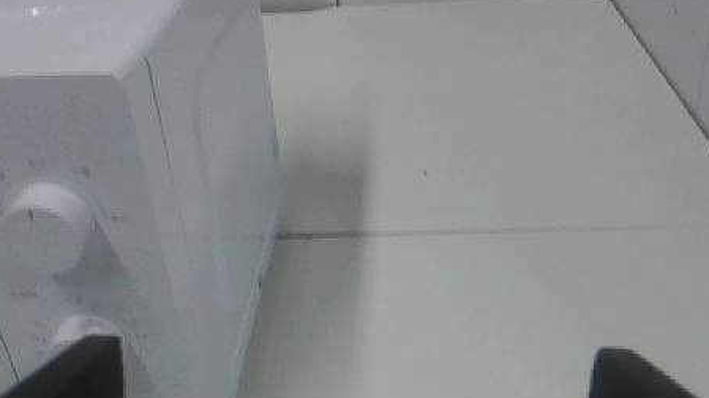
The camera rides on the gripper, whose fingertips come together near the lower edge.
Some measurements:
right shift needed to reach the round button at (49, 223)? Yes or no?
no
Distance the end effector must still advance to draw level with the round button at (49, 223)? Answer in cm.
Roughly 21.7 cm.
